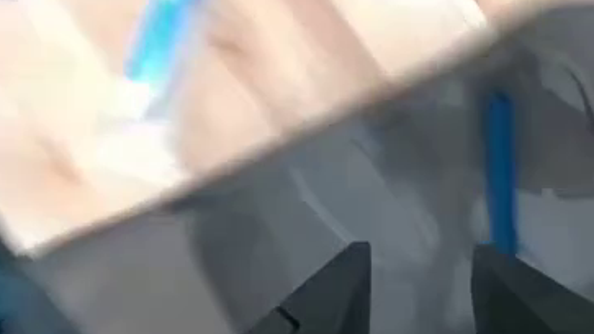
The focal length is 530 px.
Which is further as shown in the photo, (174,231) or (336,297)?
(174,231)

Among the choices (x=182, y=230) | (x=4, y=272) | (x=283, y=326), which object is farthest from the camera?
(x=4, y=272)

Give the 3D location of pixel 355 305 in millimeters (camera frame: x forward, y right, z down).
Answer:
(84, 9, 22)

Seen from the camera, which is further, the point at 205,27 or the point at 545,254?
the point at 205,27

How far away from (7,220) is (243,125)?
141 mm

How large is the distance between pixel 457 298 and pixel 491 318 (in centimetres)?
13.0

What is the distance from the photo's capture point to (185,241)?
0.253m

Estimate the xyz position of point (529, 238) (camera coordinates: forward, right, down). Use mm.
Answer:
(195, 89, 28)

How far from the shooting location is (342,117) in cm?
21.3

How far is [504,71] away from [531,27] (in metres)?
0.018

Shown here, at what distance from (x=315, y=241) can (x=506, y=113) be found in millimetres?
95

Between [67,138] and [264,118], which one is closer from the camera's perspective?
[264,118]

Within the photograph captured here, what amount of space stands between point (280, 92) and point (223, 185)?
0.162 feet

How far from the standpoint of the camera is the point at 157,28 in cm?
23.3

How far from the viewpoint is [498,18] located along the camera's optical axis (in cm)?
18.4

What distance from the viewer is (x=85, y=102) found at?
25.8 centimetres

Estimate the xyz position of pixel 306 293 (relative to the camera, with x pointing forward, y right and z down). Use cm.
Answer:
(8.1, 0.2, 1.9)

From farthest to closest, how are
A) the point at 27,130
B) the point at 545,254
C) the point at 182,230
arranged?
the point at 27,130 > the point at 182,230 > the point at 545,254

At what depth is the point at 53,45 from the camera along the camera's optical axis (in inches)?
10.16

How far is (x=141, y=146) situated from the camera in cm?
25.1

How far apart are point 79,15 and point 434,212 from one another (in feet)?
0.577

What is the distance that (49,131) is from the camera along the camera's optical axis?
26.9 cm

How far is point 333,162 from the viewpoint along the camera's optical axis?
219mm
